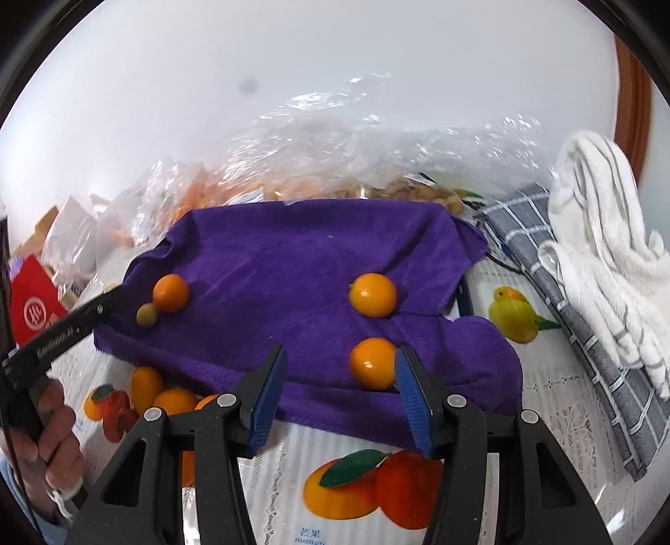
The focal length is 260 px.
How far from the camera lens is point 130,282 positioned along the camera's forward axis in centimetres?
21.6

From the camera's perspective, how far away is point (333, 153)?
28.6cm

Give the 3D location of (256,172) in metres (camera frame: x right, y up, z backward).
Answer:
(-0.109, 0.147, -0.303)

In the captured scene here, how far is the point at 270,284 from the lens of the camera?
232 millimetres

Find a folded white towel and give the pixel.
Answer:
[608, 252]

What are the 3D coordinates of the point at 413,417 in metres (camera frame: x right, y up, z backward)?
(0.026, -0.047, -0.081)

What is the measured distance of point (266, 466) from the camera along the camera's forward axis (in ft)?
0.41

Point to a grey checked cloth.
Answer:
(573, 326)

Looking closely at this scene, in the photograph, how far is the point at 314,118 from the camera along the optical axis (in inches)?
11.04

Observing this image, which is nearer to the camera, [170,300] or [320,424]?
[320,424]

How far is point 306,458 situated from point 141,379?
0.434 ft

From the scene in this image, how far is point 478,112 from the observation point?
262 mm

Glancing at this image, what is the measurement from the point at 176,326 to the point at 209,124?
32.5cm

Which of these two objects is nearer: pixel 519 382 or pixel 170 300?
pixel 519 382

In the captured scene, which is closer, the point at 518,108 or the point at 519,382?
the point at 519,382

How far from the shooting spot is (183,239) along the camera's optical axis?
27.8cm

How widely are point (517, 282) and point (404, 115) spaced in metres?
0.22

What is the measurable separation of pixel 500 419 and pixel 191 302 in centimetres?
25.5

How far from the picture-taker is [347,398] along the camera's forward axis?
122mm
